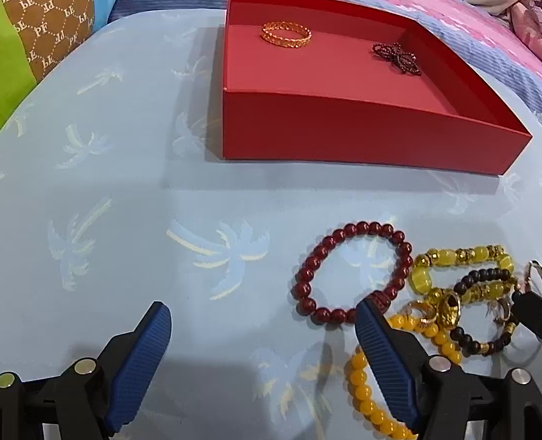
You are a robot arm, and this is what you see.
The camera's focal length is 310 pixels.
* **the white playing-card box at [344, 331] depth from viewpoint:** Not in the image.
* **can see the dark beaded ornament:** True.
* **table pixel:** [110, 246]
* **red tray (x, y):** [360, 132]
